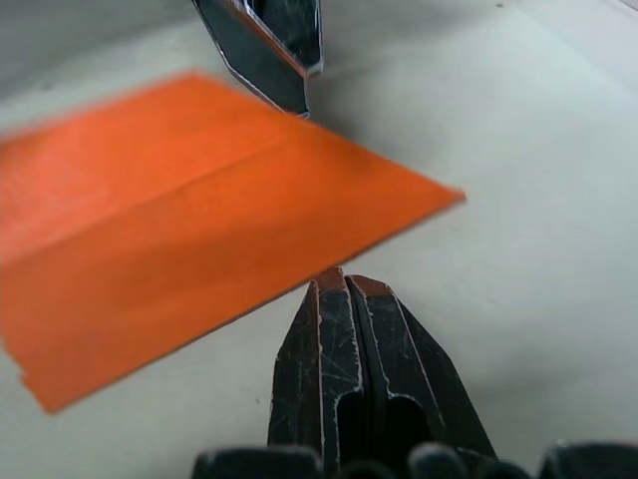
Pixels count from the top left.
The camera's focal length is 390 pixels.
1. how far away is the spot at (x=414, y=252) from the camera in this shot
~11.3 centimeters
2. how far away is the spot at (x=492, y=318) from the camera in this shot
~10.3 centimeters
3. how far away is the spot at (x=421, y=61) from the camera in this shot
~15.1 centimeters
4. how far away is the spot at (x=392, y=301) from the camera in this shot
~7.5 centimeters
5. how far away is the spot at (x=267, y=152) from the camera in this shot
~12.6 centimeters
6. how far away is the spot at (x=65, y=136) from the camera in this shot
~13.6 centimeters
